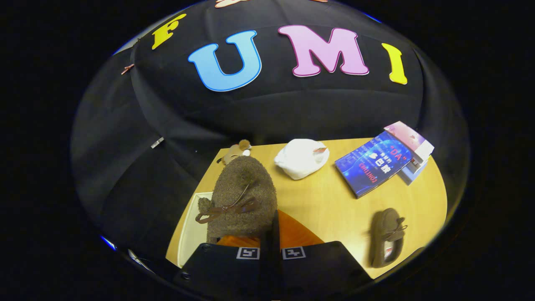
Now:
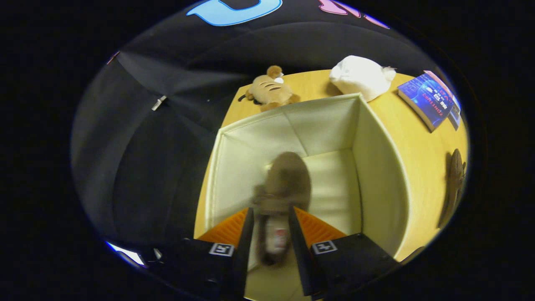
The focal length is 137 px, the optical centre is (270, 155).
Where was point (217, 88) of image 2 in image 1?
[203, 143]
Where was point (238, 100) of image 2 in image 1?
[216, 161]
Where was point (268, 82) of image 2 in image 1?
[237, 155]
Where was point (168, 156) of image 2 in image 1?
[156, 188]
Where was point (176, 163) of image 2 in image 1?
[161, 195]
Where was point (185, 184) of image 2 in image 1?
[165, 214]
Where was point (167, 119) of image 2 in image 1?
[161, 158]
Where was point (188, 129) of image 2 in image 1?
[175, 171]
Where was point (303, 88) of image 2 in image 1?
[261, 160]
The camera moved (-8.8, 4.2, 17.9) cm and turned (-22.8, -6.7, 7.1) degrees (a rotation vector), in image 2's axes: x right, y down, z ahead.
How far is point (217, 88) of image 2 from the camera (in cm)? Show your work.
Match in image 1: (203, 143)
Lens distortion: too large to triangulate
Estimated depth ≈ 59.3 cm
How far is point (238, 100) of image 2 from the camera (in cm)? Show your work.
Match in image 1: (216, 161)
Lens distortion: too large to triangulate
Estimated depth ≈ 51.1 cm
